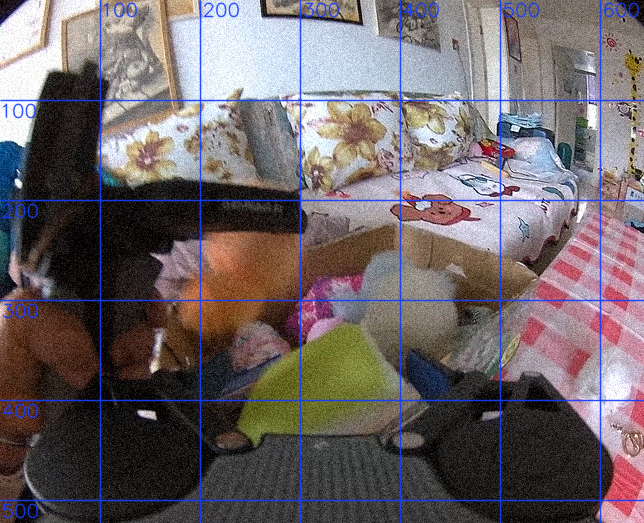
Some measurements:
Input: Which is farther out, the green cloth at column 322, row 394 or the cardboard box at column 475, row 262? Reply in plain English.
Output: Comparing the cardboard box at column 475, row 262 and the green cloth at column 322, row 394, the more distant object is the cardboard box.
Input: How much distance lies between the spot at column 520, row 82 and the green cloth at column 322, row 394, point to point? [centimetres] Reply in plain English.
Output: distance from the spot at column 520, row 82 to the green cloth at column 322, row 394 is roughly 332.8 centimeters
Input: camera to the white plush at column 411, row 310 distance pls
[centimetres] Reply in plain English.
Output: Seen from the camera, the white plush at column 411, row 310 lies at a depth of 19.8 centimeters.
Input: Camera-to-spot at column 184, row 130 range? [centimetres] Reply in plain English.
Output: The camera is separated from the spot at column 184, row 130 by 63.9 centimeters.
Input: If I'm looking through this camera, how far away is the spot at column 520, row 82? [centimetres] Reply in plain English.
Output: The spot at column 520, row 82 is at a depth of 194.7 centimeters.
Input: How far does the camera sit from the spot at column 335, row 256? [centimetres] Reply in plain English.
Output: The camera sees the spot at column 335, row 256 at a depth of 32.7 centimeters.
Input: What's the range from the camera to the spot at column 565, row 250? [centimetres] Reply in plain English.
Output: In camera coordinates, the spot at column 565, row 250 has a depth of 41.7 centimeters.
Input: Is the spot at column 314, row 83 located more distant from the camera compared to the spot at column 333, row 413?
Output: yes
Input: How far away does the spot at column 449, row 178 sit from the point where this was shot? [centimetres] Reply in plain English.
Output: Along the camera's viewing axis, the spot at column 449, row 178 is 103.1 centimeters out.
